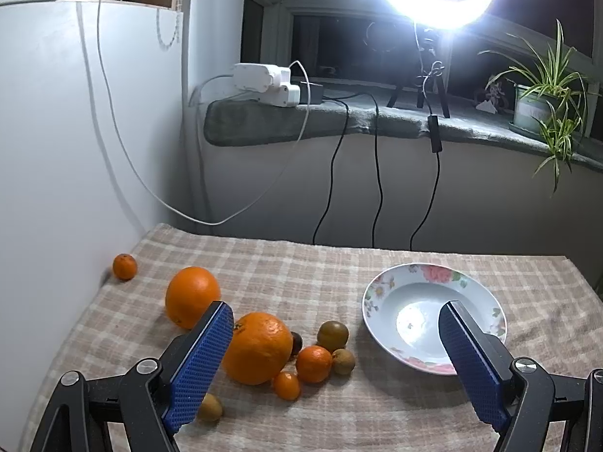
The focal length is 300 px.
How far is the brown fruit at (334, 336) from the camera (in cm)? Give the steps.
Physical size: about 3.2 cm
Edge pixels: (319, 329), (346, 342)
Apparent size = sqrt((346 - 319)^2 + (342 - 329)^2) = 30 px
Distance from the camera = focal length * physical size / apparent size = 300 * 3.2 / 30 = 32.0 cm
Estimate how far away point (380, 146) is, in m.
0.536
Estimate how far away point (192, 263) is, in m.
0.410
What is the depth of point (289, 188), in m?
0.587
